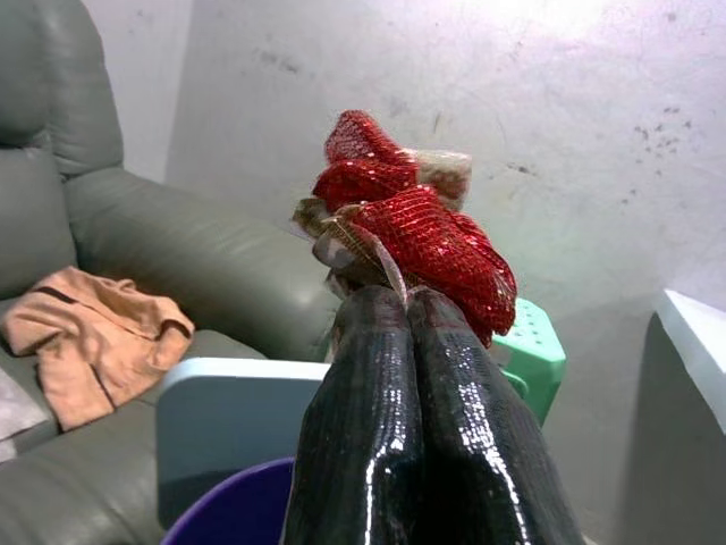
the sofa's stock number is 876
Report the depth value at the wall located at (543, 68). Measure in m. No need to be exact.
From the viewpoint of this photo, the wall located at (543, 68) is 0.95 m away.

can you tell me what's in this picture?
a black gripper is holding a shiny red mesh bundle in front of a marked pale wall, with a grey sofa and an orange-ish cloth on the left and a green plastic item behind.

Between the point at (498, 174) and the point at (91, 520), which is further from where the shot was taken?
Of the pair the point at (91, 520) and the point at (498, 174), the one farther out is the point at (498, 174).

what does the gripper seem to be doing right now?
holding up a bundle of netting

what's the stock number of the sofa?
876

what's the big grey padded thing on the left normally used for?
sitting on

